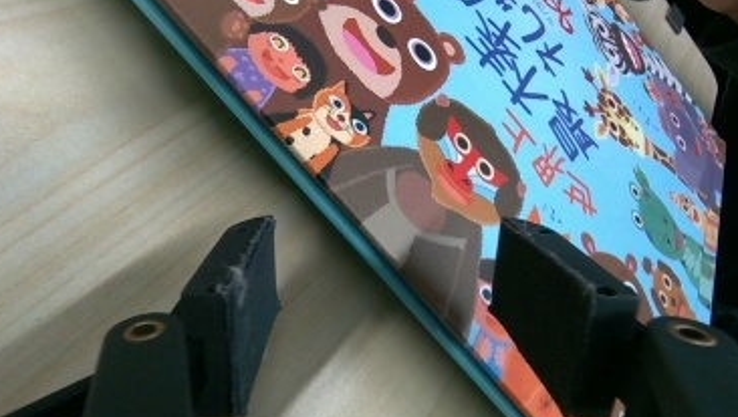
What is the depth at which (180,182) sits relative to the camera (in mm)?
118

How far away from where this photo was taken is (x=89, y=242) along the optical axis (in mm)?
101

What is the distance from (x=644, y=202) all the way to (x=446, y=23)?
0.458ft

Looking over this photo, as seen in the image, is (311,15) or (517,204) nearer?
(311,15)

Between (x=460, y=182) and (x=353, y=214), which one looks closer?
(x=353, y=214)

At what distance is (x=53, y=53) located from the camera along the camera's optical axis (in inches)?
4.34

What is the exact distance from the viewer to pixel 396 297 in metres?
0.147

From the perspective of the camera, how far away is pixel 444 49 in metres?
0.179

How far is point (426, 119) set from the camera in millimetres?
155

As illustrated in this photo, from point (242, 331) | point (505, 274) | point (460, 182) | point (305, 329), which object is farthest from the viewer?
point (460, 182)

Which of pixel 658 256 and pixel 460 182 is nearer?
pixel 460 182

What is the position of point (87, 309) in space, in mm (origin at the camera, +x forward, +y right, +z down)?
(96, -64, 23)

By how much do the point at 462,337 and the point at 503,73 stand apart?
13.0 cm

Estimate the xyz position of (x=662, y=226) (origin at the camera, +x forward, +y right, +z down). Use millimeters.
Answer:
(232, 152, 10)

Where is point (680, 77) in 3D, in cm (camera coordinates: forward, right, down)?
(39.5, 27.1, -11.4)

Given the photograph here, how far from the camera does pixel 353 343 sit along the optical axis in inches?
5.20

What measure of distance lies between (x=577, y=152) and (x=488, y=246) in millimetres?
96

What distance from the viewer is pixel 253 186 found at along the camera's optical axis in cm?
13.0

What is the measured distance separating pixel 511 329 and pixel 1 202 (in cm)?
11.7

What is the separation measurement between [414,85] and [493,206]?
0.052 m

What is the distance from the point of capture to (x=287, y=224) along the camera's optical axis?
13.3 cm

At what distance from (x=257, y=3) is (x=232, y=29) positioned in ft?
0.054

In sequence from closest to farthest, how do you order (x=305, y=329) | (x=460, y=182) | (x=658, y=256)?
(x=305, y=329) < (x=460, y=182) < (x=658, y=256)
